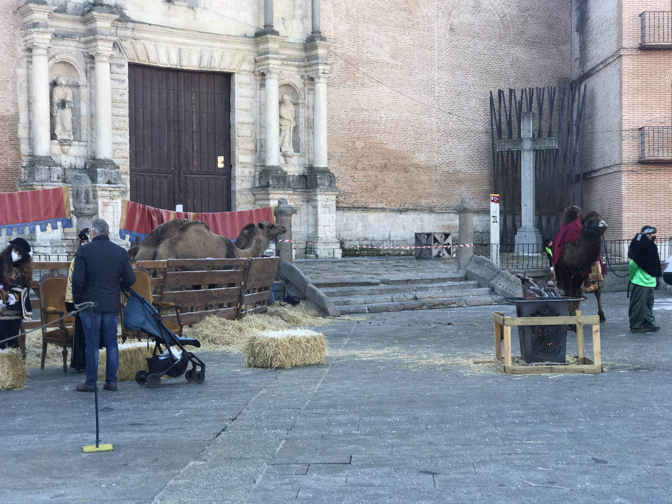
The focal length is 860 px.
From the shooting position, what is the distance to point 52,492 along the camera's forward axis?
4980mm

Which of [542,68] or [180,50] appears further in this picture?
[542,68]

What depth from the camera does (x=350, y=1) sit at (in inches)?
1043

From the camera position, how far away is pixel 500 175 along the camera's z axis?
29547 millimetres

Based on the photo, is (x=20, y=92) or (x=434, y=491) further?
(x=20, y=92)

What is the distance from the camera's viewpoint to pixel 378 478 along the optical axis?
5.15m

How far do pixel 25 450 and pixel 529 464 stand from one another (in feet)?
11.2

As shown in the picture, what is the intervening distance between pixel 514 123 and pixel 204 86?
37.2 feet

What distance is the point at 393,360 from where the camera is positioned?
10.3 metres

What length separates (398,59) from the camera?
2747 centimetres

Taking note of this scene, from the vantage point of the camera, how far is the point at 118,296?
866 cm

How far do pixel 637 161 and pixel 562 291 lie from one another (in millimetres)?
15592

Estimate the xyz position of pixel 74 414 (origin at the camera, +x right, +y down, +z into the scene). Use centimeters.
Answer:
(-219, 136, 718)

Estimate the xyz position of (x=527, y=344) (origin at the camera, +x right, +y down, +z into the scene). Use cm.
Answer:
(204, 99, 916)

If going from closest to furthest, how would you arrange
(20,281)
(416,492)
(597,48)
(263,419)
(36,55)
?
(416,492) < (263,419) < (20,281) < (36,55) < (597,48)

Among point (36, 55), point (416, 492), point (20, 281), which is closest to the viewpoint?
point (416, 492)

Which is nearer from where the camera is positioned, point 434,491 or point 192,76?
point 434,491

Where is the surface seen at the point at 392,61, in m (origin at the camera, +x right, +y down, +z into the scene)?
(1.82, -6.07, 27.34)

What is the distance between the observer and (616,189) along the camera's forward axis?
1080 inches

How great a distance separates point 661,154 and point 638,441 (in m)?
22.9

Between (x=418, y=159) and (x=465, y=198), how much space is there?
739 cm

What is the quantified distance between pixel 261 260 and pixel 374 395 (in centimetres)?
713

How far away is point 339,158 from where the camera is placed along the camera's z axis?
26.4 m
